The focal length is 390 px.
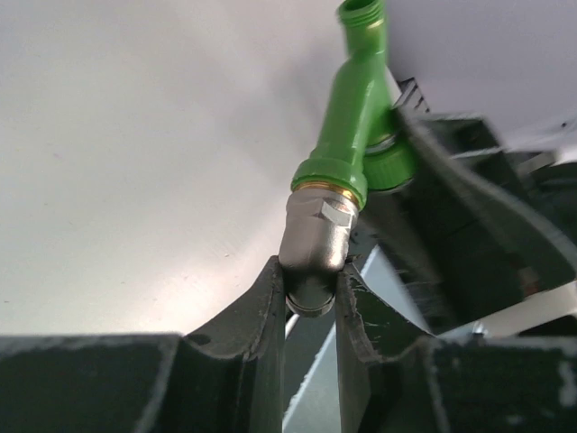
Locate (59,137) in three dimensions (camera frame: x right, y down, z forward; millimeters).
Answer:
(-206, -71, 362)

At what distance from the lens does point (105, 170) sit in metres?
0.385

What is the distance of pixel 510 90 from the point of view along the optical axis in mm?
717

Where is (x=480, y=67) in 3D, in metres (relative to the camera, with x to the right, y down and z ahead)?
(0.369, -0.287, 0.717)

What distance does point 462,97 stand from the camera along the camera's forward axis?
77.6 cm

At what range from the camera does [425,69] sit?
774 millimetres

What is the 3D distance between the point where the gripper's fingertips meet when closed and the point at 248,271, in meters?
0.335

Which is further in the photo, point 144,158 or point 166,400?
point 144,158

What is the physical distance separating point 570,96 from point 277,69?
54.5 cm

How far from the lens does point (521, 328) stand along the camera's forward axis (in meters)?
0.209

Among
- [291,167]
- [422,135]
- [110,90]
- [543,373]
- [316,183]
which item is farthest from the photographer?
[291,167]

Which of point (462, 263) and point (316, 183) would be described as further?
point (462, 263)

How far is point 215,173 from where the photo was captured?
0.463 meters

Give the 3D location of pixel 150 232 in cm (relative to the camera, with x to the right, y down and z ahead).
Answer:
(-14.0, 1.6, 40.4)

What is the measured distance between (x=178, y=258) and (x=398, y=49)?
0.627m

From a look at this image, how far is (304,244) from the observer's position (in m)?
0.129

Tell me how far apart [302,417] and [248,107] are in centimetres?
47.4

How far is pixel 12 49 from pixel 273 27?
1.064 feet

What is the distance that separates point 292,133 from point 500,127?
49.6cm

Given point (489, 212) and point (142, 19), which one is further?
point (142, 19)

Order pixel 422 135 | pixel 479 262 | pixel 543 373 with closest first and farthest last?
pixel 543 373
pixel 422 135
pixel 479 262

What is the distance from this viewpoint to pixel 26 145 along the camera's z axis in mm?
346

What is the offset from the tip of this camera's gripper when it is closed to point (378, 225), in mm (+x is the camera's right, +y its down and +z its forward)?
(38, -14, 54)

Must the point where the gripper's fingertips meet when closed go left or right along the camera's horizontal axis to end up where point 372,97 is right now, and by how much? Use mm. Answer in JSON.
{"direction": "right", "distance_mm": 27}

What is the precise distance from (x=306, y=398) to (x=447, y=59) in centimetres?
80.8

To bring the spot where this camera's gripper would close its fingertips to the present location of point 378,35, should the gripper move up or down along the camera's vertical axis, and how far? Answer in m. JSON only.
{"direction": "up", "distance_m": 0.098}

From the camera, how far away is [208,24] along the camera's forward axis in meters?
0.484
